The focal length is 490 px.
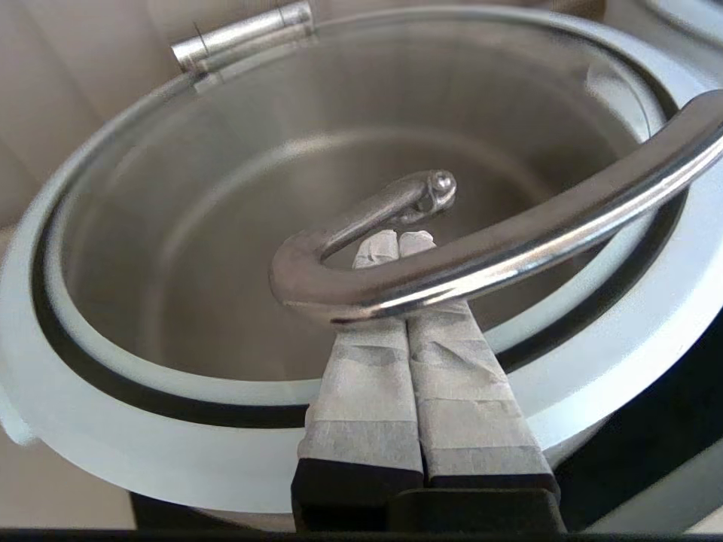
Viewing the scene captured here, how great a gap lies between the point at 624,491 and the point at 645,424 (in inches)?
1.79

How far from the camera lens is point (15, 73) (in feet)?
1.221

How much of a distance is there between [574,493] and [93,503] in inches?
11.56

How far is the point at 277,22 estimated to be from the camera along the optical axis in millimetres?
378

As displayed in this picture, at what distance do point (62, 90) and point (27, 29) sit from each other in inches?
1.90

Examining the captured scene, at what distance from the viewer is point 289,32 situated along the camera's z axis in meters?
0.378

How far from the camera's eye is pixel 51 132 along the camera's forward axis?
0.410 metres

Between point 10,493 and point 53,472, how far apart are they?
27mm

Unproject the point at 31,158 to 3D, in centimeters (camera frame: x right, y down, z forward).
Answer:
(-28.3, -9.7, 41.5)

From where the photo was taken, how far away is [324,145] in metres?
0.391

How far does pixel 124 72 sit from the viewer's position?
0.409 m

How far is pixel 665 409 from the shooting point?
308 mm

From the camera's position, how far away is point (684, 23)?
1.078 ft

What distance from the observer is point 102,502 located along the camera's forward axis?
30.1 centimetres

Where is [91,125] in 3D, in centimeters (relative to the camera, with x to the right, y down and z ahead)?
(-23.5, -12.7, 42.3)

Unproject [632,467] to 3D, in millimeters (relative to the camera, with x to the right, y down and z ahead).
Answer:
(161, 117, 289)

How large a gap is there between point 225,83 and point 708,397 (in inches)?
15.51
